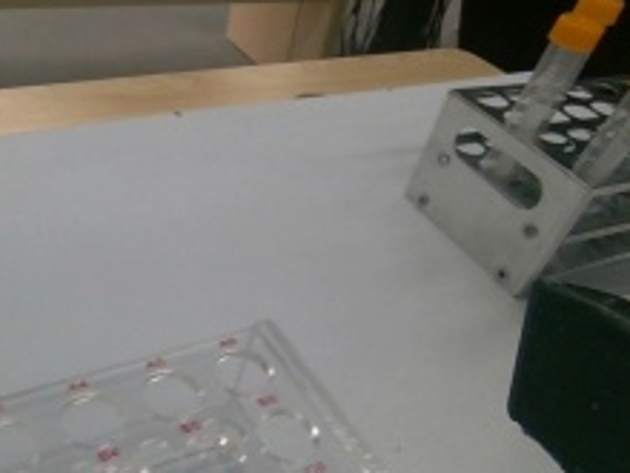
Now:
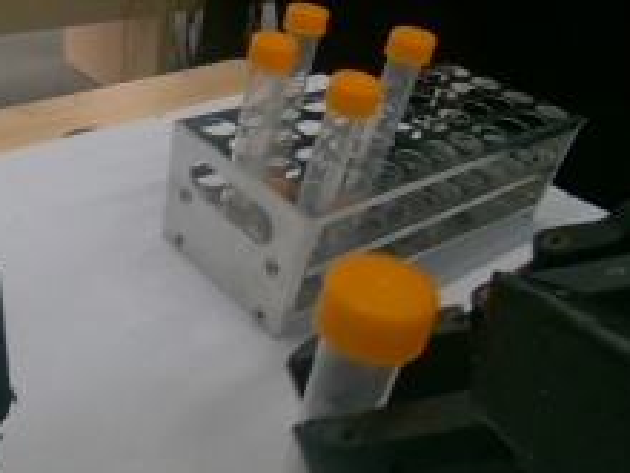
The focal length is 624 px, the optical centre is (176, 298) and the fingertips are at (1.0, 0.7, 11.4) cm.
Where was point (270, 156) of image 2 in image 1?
[544, 131]
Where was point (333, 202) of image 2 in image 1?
[609, 177]
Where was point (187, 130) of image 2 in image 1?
[463, 98]
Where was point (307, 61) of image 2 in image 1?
[588, 48]
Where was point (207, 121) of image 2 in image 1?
[481, 94]
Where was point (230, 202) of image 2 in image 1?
[488, 170]
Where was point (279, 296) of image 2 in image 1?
[531, 258]
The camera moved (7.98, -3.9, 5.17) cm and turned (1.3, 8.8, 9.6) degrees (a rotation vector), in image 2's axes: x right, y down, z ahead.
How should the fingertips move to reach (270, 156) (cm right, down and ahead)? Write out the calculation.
Same point in image 1: (544, 131)
Lens distortion: small
With the camera's turn undone = (544, 131) rotated by (-1.3, -8.8, -9.6) degrees = (395, 110)
Parallax in x = 395 − 270 = 125 px
Pixels from centre = 395 − 176 = 219 px
Depth = (focal length × move right − pixels from centre × move ahead) ÷ parallax = (624 × 7.98 − 219 × 5.17) ÷ 125 = (4979.52 − 1132.23) ÷ 125 = 3847.29 ÷ 125 = 30.8 cm
Right of the camera = (x − centre x) × depth ÷ focal length = (270 − 176) × 30.8 ÷ 624 = 4.6 cm
Down from the camera = (y − centre y) × depth ÷ focal length = (156 − 298) × 30.8 ÷ 624 = -7.0 cm
Offset = (right, down, depth) − fingertips = (4.6, -7.0, 30.8) − (1.0, 0.7, 11.4) = (3.6, -7.7, 19.4) cm
Between the fingers? no
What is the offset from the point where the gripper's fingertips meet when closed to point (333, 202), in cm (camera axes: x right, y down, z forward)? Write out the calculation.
Same point in image 1: (609, 177)
Lens distortion: small
With the camera's turn undone = (609, 177) rotated by (-1.3, -8.8, -9.6) degrees = (457, 144)
Parallax in x = 457 − 333 = 124 px
Pixels from centre = 457 − 176 = 281 px
Depth = (focal length × move right − pixels from centre × move ahead) ÷ parallax = (624 × 7.98 − 281 × 5.17) ÷ 124 = (4979.52 − 1452.77) ÷ 124 = 3526.75 ÷ 124 = 28.4 cm
Right of the camera = (x − centre x) × depth ÷ focal length = (333 − 176) × 28.4 ÷ 624 = 7.1 cm
Down from the camera = (y − centre y) × depth ÷ focal length = (202 − 298) × 28.4 ÷ 624 = -4.4 cm
Offset = (right, down, depth) − fingertips = (7.1, -4.4, 28.4) − (1.0, 0.7, 11.4) = (6.1, -5.1, 17.0) cm
Between the fingers? no
